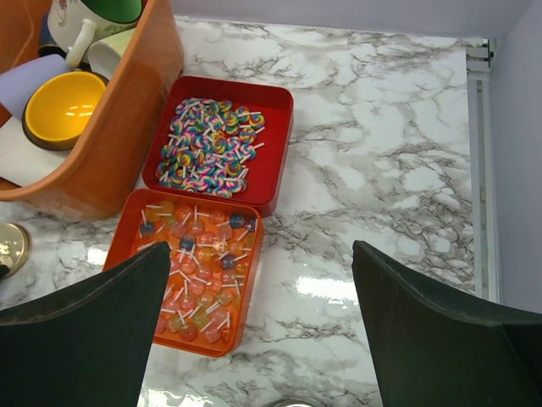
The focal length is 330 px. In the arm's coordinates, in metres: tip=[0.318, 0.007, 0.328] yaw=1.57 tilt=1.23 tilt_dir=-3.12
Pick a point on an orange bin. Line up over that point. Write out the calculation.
Orange bin: at (89, 186)
Spot straight below the gripper: (283, 301)
Offset right in the image ≈ -0.225 m
Offset up in the image ≈ 0.126 m
Image right, in the arm's axes = (cos(yaw), sin(yaw)) = (cos(1.57), sin(1.57)) = (0.001, 1.000)
Image up, in the arm's axes = (-sin(yaw), cos(yaw)) = (-1.000, 0.001)
Move = offset right × image right + offset up × image up = -0.225 × (0.001, 1.000) + 0.126 × (-1.000, 0.001) = (-0.126, -0.225) m
New position = tip + move = (0.318, 0.007) + (-0.126, -0.225) = (0.192, -0.218) m
Length of the move = √((-0.126)² + (-0.225)²) = 0.258 m
Lined up before moving (within 0.02 m)? 0.258 ≥ 0.02, so no
